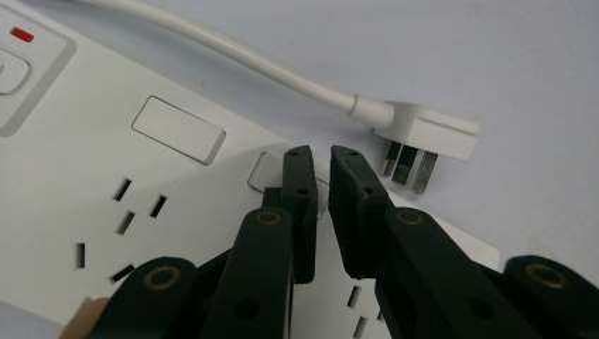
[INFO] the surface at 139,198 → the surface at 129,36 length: 7.6 cm.
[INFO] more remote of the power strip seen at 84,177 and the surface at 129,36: The surface at 129,36.
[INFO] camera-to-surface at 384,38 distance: 16.0 cm.
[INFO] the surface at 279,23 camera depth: 14.8 cm.
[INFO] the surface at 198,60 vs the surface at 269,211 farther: The surface at 198,60.
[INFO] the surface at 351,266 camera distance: 8.1 cm.
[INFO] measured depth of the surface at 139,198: 10.1 cm.
